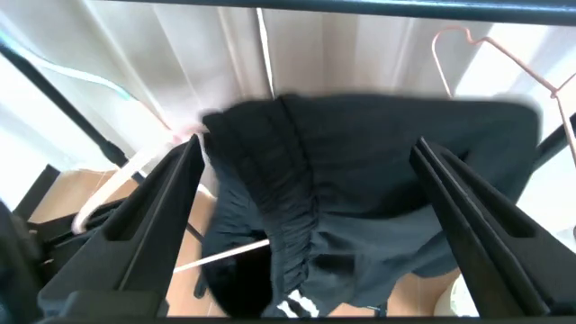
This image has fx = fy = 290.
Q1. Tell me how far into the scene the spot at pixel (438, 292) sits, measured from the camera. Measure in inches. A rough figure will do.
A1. 47 inches

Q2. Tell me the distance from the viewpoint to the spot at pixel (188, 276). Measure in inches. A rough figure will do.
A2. 51 inches

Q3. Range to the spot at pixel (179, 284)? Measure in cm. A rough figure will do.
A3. 127 centimeters

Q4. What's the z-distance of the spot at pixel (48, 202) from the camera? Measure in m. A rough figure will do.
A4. 1.52 meters

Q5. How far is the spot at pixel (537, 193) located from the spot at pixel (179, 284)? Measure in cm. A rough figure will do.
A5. 134 centimeters

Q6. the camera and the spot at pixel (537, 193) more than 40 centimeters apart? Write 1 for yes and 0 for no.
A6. 1

